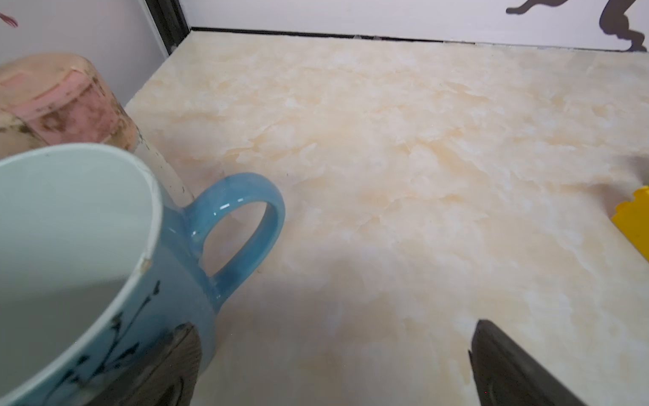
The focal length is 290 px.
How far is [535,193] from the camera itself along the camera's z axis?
0.707 ft

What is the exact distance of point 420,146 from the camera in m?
0.243

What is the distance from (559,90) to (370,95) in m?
0.203

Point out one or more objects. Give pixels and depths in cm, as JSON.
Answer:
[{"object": "blue mug", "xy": [52, 265], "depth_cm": 12.0}, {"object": "pink-capped jar", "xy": [39, 106], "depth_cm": 10.3}]

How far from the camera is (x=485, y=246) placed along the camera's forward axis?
192 mm

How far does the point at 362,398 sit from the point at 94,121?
0.169m

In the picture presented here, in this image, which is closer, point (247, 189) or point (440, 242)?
point (247, 189)

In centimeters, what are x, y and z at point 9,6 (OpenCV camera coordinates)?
(-25.8, -15.2, 22.8)

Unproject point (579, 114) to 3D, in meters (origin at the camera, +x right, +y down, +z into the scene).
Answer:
(0.251, -0.081, 0.267)

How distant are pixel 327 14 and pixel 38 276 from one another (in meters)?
0.386

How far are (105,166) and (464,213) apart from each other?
209 millimetres

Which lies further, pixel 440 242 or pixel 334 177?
pixel 334 177

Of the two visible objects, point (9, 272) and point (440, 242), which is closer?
point (9, 272)

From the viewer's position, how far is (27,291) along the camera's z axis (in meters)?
0.116

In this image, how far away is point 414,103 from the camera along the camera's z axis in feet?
0.902

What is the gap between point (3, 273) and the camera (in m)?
0.108

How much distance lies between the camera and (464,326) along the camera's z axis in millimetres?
166

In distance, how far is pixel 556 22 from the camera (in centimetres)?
34.9
